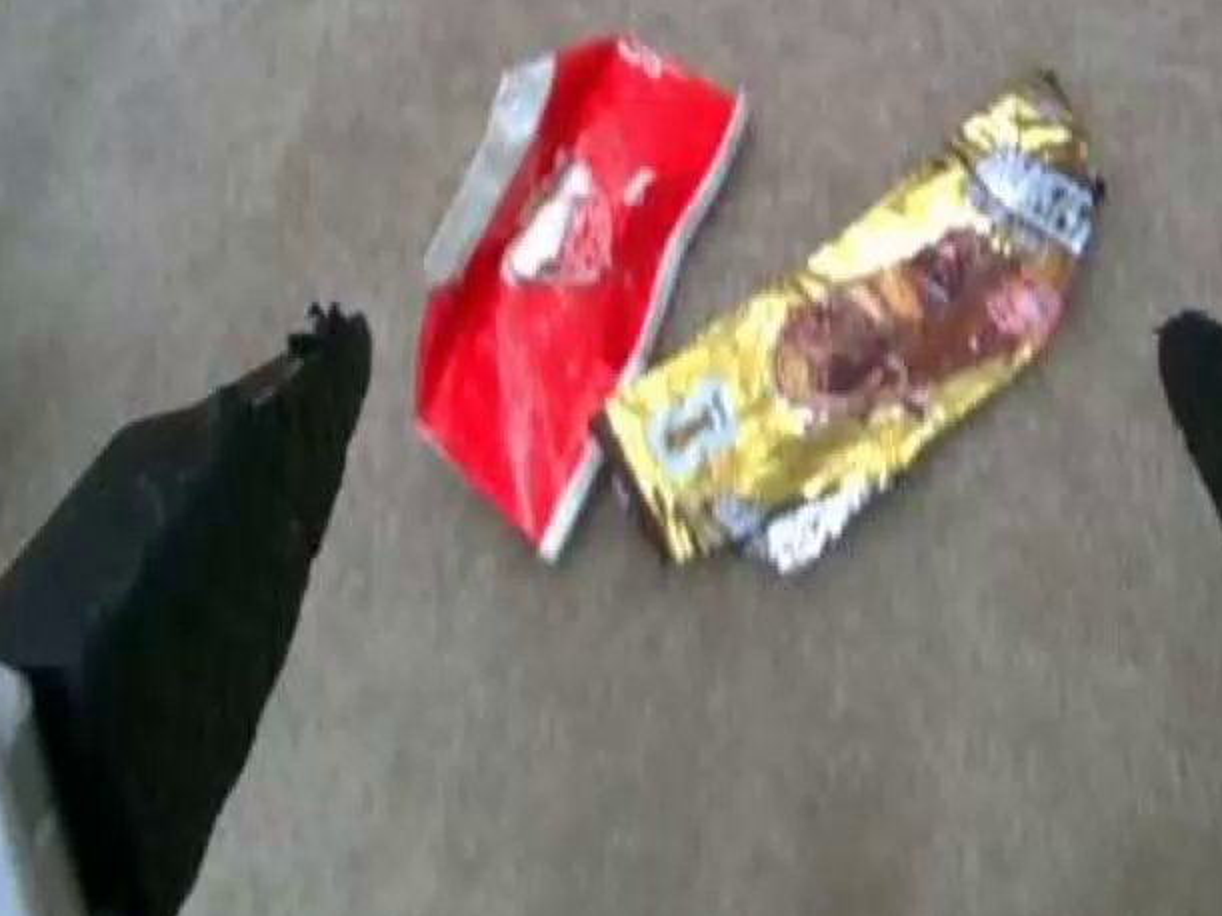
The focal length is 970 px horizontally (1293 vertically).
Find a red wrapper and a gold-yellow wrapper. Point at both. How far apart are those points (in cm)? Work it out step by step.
Red wrapper: pixel (591, 183), depth: about 37.8 cm
Gold-yellow wrapper: pixel (759, 437), depth: about 33.8 cm
Offset in the image plane: about 9.5 cm
Depth offset = 37.8 - 33.8 = 4.0 cm
Distance = sqrt(offset in the image plane^2 + depth offset^2) = sqrt(9.5^2 + 4.0^2) = 10.3 cm
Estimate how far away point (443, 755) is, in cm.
33.4
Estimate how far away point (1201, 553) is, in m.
0.296
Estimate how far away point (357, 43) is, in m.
0.514
